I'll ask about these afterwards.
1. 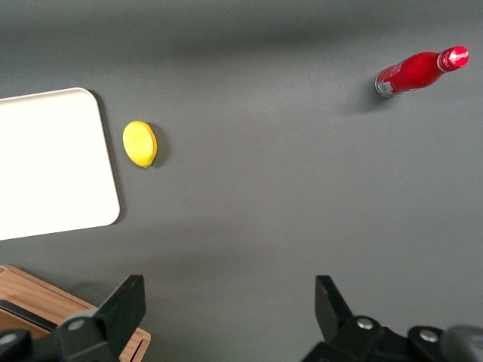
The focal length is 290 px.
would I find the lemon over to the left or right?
left

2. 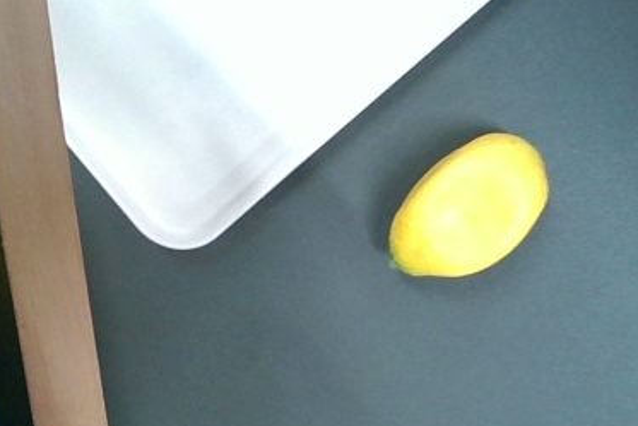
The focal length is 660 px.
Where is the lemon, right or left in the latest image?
right

